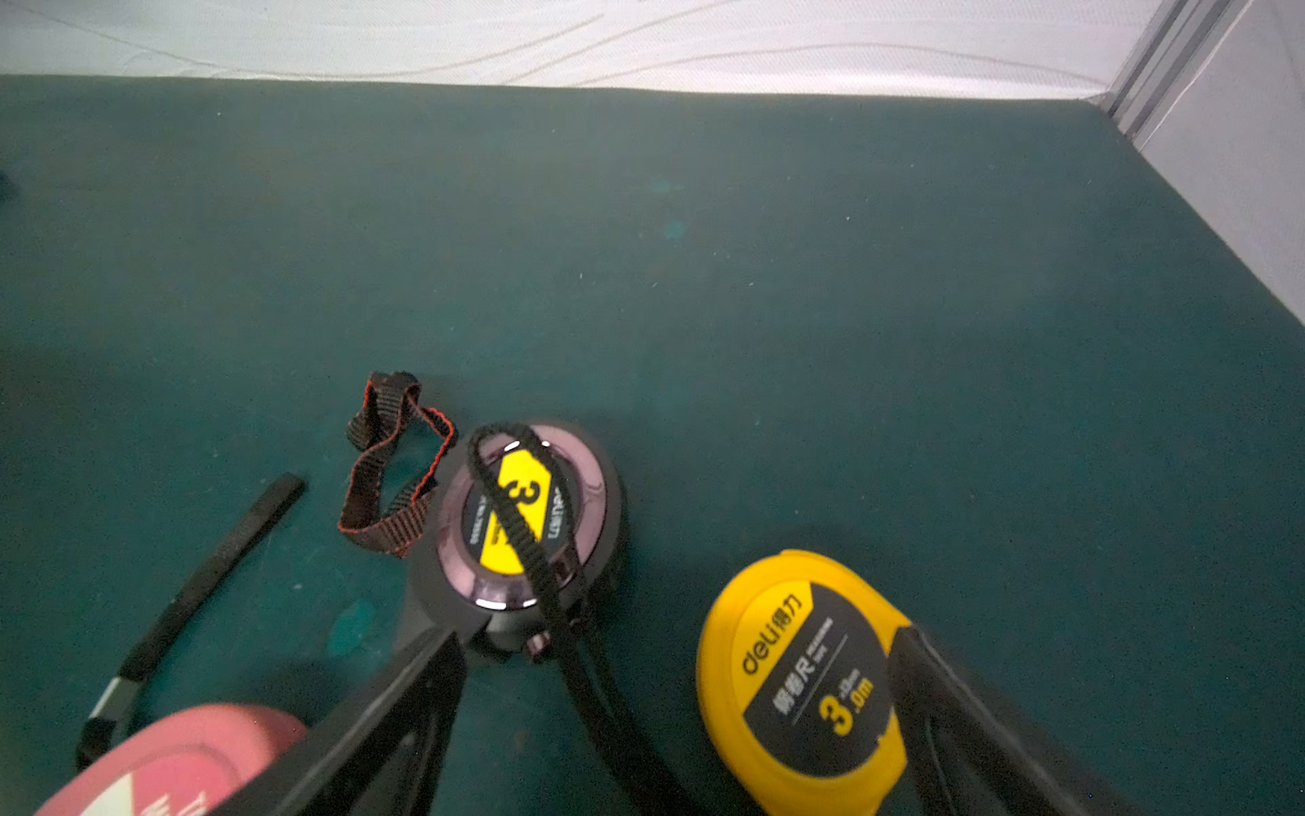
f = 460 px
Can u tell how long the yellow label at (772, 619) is Around 2.9cm long.
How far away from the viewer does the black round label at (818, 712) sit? It's roughly 10.7cm from the lens.
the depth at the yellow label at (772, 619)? That's 11.8cm.
